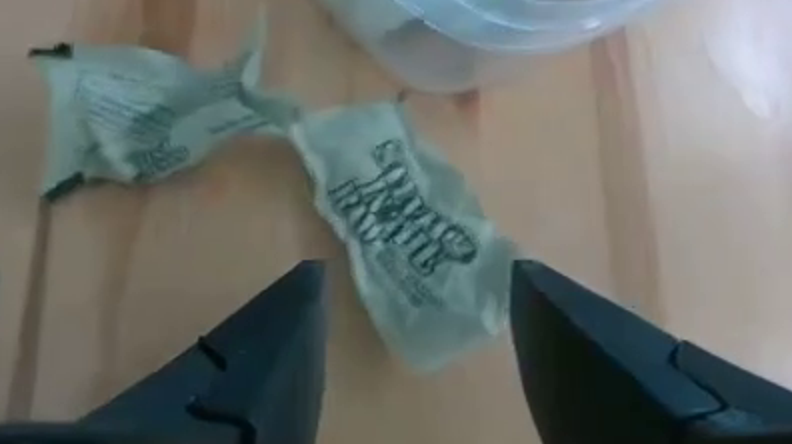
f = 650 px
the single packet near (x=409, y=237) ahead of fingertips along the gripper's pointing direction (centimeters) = 2.0
